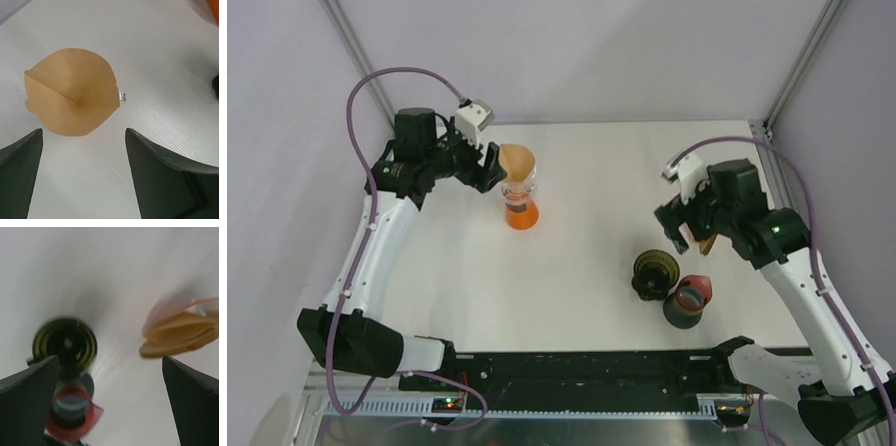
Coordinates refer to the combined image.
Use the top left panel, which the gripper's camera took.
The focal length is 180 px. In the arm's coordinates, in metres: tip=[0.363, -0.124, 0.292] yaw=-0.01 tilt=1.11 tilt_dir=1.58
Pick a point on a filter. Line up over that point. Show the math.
Filter: pixel (73, 93)
Where the gripper would land: (90, 144)
Gap right in the image ≈ -0.022 m
Gap up in the image ≈ 0.071 m
Image right, in the arm's axes = (cos(yaw), sin(yaw)) = (cos(-0.01), sin(-0.01)) = (1.000, -0.010)
Image up, in the arm's axes = (-sin(yaw), cos(yaw)) = (0.010, 1.000)
Move = gap right * image right + gap up * image up = -0.022 * (1.000, -0.010) + 0.071 * (0.010, 1.000) = (-0.021, 0.071) m
Target = tip + move = (0.363, -0.124) + (-0.021, 0.071) = (0.342, -0.053) m
Distance to move = sqrt((-0.021)^2 + 0.071^2) = 0.074 m
Lined up before the move (within 0.02 m)? 0.074 >= 0.02, so no
